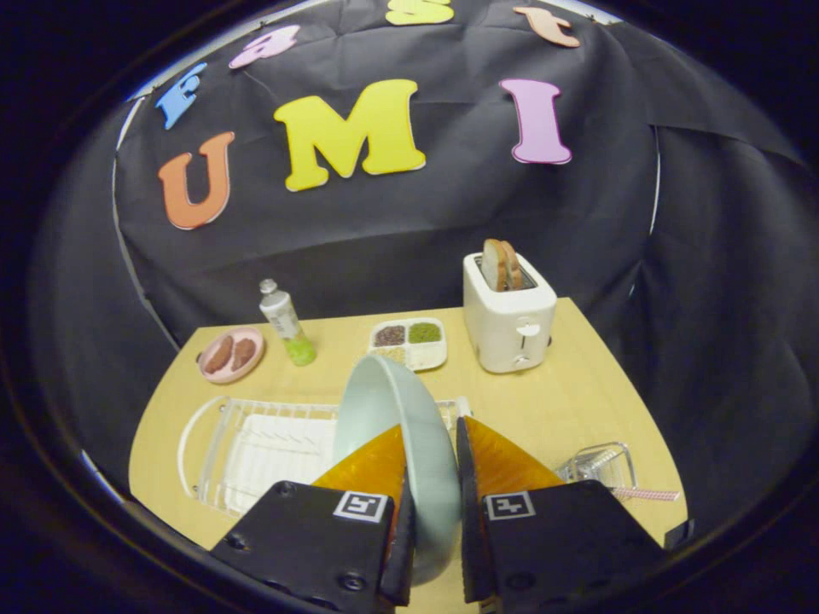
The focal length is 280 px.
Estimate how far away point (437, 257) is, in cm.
68.9
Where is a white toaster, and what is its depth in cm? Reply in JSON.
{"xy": [508, 316], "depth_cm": 40.6}
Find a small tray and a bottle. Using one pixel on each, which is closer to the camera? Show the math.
Small tray: at (424, 355), depth ≈ 52.0 cm
Bottle: at (276, 305), depth ≈ 42.4 cm
Compare the depths: 42.4 < 52.0
Closer to the camera: bottle
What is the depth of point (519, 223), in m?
0.658
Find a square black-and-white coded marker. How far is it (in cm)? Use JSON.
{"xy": [360, 506], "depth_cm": 5.8}
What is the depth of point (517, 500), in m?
0.061
